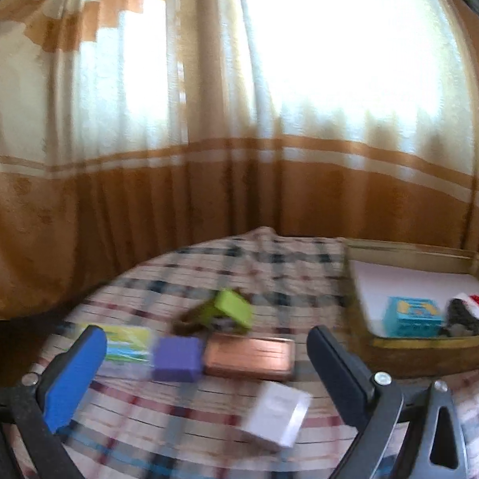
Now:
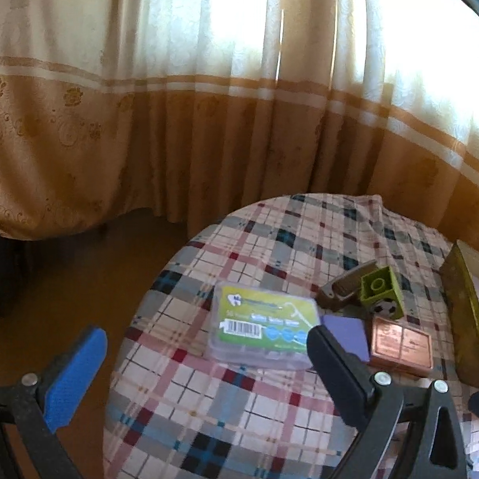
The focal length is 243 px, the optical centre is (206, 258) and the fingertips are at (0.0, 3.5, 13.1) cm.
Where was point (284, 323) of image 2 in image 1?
[119, 343]
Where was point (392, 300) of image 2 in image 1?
[223, 316]
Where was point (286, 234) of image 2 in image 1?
[159, 283]
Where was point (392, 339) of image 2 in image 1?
[235, 351]
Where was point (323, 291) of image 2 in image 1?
[171, 321]
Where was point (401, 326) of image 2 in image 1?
[252, 338]
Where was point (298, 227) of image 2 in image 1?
[172, 275]
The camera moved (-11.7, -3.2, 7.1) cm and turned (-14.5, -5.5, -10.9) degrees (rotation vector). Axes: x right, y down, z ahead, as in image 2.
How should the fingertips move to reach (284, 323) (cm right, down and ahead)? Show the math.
Match in image 1: (119, 343)
Lens distortion: too large to triangulate
Estimated depth ≈ 14.5 cm
Right of the camera ≈ 5.0 cm
Down from the camera ≈ 4.1 cm
From the fingertips = (right, down, depth) − fingertips = (5.0, 4.1, 14.5) − (0.0, 3.5, 13.1) = (5.0, 0.6, 1.4) cm
Would the fingertips close on that exact spot? no
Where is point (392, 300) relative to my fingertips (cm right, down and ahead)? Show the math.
Match in image 1: (223, 316)
Lens distortion: too large to triangulate
Estimated depth ≈ 15.0 cm
Right of the camera ≈ 14.9 cm
Down from the camera ≈ 3.3 cm
From the fingertips = (right, down, depth) − fingertips = (14.9, 3.3, 15.0) − (0.0, 3.5, 13.1) = (14.9, -0.2, 1.9) cm
Would the fingertips close on that exact spot? no
